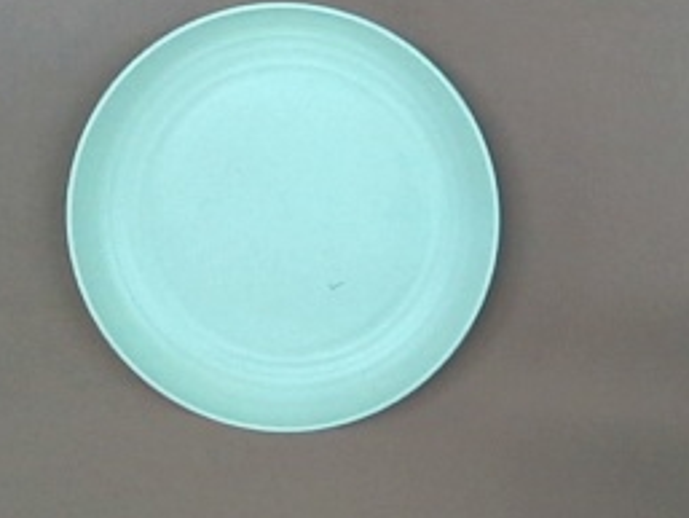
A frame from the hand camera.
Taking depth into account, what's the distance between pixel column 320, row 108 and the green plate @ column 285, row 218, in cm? 6.2 cm
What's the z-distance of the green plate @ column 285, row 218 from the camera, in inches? 22.0 in
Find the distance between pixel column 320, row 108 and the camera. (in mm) 547 mm
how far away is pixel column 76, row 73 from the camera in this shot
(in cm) 56.0 cm
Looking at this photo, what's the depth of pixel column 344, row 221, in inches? 21.9 in
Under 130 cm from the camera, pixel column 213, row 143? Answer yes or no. Yes
